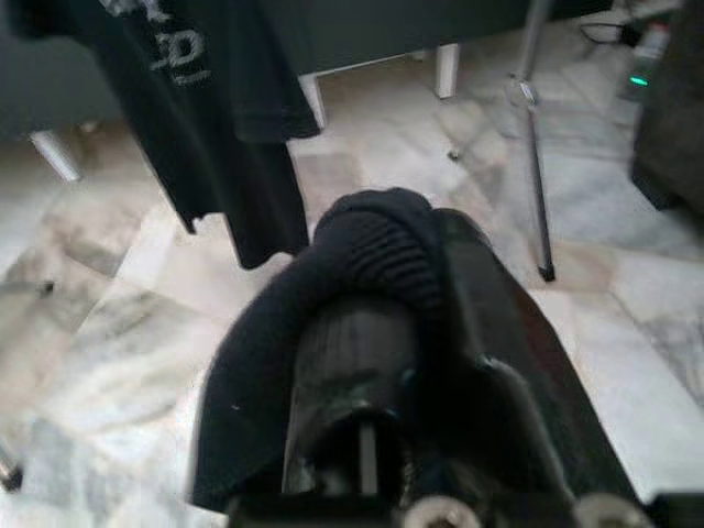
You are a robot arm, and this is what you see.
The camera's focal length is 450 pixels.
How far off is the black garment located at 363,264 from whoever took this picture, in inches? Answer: Roughly 2.5 in.
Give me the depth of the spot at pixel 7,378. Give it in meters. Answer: Roughly 0.898 m.
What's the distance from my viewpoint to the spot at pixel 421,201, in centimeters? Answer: Roughly 8.2 cm.
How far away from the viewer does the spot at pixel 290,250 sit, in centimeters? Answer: Roughly 72.9 cm.
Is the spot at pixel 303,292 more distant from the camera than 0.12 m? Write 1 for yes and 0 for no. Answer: 0
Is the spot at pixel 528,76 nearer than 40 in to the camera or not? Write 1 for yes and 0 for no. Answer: 1
